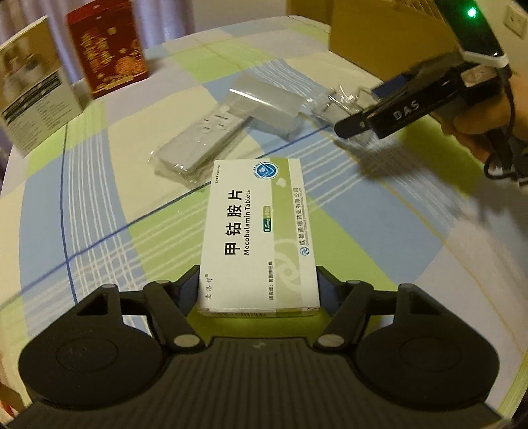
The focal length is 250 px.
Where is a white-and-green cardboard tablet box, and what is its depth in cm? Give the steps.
Position in the image: (260, 231)
Edge pixels: (203, 238), (310, 235)
Size in pixels = √((310 - 203)² + (238 - 235)²) = 107 px
Real size ≈ 6.6 cm
Distance from the camera = focal length · real size / size in pixels = 250 · 6.6 / 107 = 15.4 cm
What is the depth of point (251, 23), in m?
0.497
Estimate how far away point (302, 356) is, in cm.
5.5
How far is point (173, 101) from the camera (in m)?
0.290
